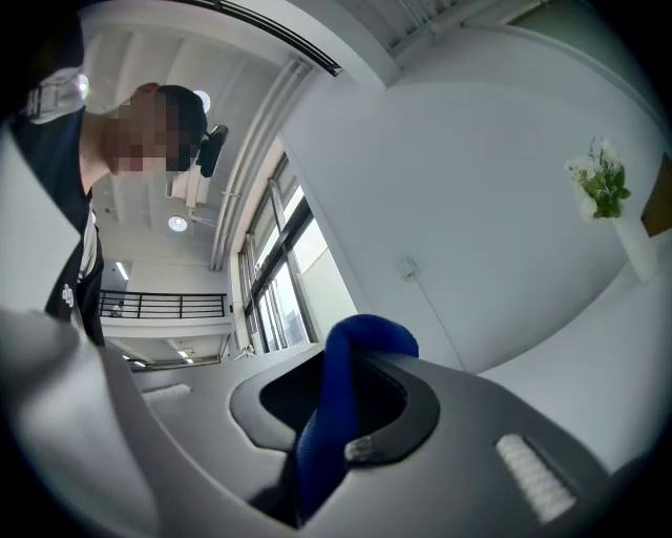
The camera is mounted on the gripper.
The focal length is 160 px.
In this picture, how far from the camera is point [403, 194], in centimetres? 73.6 centimetres.
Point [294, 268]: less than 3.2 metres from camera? Yes.
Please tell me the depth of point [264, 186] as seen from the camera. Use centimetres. 298.8 centimetres.
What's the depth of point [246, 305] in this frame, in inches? 132.5 inches.
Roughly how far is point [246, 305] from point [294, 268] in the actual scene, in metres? 2.315 metres.
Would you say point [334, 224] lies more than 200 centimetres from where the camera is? No.
